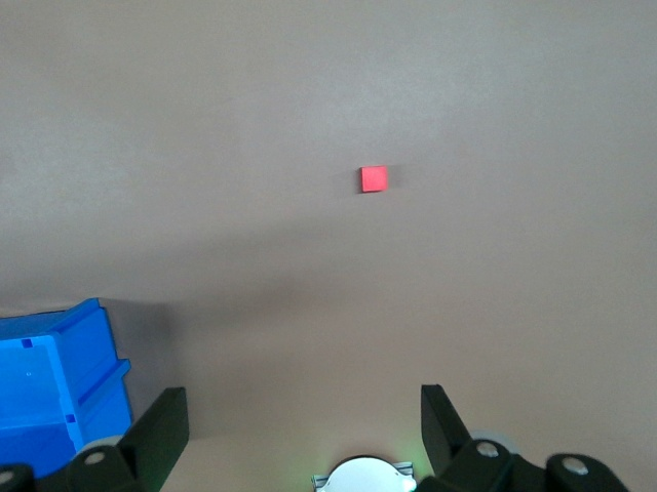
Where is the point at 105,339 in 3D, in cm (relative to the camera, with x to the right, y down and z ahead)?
(-37.1, 15.2, 64.8)

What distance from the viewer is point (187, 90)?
0.589 meters

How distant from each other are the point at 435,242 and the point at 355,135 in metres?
0.210

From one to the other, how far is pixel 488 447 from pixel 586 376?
2.393 ft

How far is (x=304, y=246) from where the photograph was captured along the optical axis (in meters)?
0.640

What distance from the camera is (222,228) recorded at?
2.080ft

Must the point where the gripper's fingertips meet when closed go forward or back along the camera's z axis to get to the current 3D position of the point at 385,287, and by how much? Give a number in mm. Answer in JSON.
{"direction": "forward", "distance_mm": 490}

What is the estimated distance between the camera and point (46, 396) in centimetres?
67.6

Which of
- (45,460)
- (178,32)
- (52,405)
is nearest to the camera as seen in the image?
(178,32)

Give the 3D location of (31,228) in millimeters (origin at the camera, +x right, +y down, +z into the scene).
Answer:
(-485, -32, 636)

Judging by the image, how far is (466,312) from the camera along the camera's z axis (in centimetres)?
66.2

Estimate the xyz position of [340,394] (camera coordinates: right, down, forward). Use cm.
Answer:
(1.6, 25.8, 69.7)

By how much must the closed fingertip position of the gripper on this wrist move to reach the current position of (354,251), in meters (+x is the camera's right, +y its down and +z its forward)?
(0.049, -0.053, 0.477)

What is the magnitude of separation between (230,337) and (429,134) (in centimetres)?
46.2

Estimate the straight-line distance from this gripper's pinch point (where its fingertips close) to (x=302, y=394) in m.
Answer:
0.571

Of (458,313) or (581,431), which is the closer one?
(458,313)

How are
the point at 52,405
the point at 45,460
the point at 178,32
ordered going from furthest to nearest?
the point at 52,405
the point at 45,460
the point at 178,32

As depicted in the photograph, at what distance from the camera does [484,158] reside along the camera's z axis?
0.607 metres

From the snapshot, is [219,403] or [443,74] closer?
[443,74]

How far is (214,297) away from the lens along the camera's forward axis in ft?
2.165

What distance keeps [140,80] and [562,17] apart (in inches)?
24.41

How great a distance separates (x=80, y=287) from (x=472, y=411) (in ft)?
2.323

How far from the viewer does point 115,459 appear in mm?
102

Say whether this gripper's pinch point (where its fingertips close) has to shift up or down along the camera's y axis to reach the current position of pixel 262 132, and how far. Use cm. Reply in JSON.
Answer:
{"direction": "up", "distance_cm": 23.4}

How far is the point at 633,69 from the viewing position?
1.891ft

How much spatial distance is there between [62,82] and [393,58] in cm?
49.4
